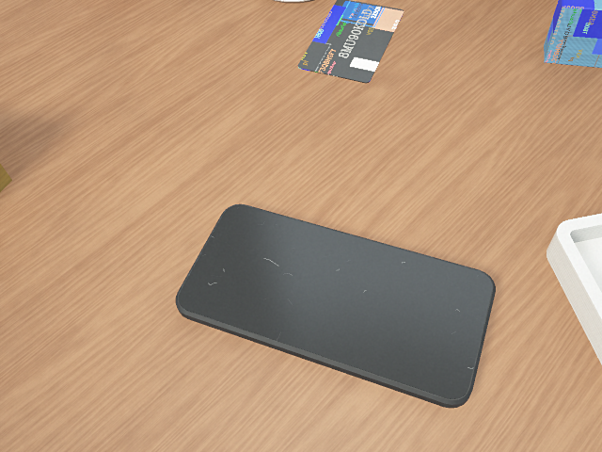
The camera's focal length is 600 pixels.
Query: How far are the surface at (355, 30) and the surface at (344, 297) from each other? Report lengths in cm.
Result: 22.8 centimetres
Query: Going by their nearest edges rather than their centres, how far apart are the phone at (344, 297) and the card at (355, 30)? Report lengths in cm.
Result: 12.7 centimetres
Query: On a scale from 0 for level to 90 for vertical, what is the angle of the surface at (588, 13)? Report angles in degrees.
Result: 88 degrees
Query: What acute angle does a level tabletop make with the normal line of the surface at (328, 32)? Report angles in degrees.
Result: 90 degrees
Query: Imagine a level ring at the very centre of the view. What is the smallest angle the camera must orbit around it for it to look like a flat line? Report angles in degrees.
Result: 55 degrees
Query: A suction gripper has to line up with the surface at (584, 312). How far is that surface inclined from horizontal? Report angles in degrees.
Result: 90 degrees
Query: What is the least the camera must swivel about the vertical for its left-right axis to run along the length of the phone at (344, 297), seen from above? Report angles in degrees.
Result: 21 degrees
